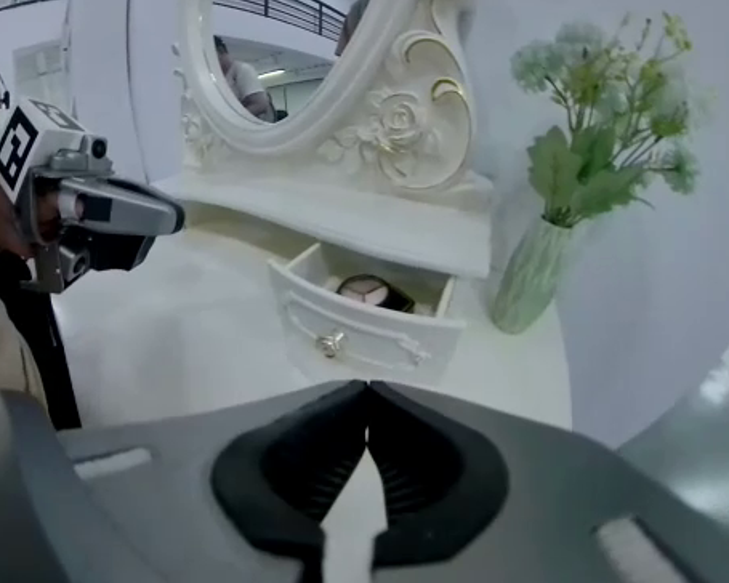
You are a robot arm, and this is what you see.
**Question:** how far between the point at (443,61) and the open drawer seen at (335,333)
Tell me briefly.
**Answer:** Best guess: 0.299 m.

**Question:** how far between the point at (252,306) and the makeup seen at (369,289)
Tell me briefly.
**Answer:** Best guess: 0.155 m.

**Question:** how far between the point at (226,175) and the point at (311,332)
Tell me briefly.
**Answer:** Best guess: 0.449 m.

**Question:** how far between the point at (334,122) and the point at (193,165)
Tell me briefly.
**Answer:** Best guess: 0.444 m.

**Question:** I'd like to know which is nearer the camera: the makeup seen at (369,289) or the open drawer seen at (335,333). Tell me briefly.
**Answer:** The open drawer is closest.

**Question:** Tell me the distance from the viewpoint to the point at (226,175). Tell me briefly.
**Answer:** 0.449 m or so.

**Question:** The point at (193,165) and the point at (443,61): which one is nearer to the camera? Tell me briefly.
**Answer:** The point at (443,61) is in front.

